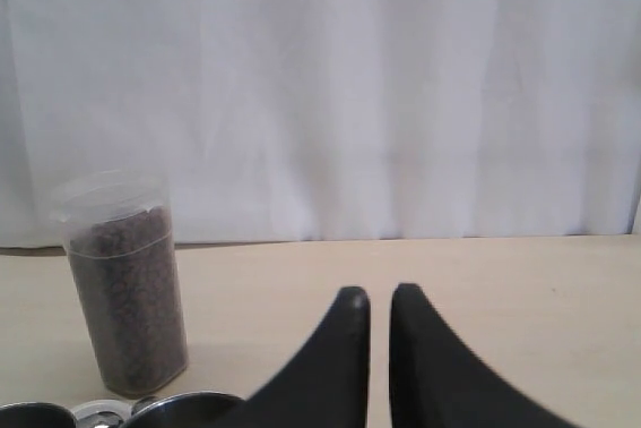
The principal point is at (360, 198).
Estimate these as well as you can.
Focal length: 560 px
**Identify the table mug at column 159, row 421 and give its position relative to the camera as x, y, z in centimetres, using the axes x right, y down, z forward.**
(-11.8, 13.0, 33.0)

